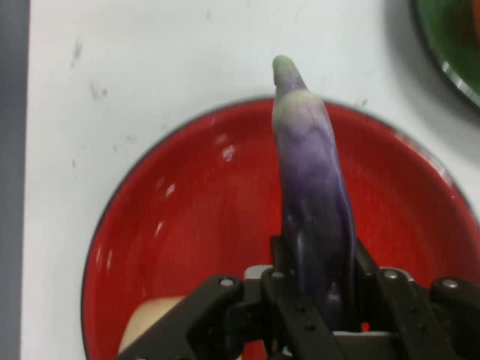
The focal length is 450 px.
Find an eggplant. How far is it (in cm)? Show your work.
Location: (313, 199)
Endpoints: (282, 196), (346, 190)
Size in the image = sqrt((346 - 282)^2 + (196 - 190)^2) = 64 px
Real size: about 2.2 cm
Depth = focal length * real size / size in the image = 450 * 2.2 / 64 = 15.5 cm
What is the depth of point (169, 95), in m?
0.330
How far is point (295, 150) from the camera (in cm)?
15.3
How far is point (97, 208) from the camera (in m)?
0.330
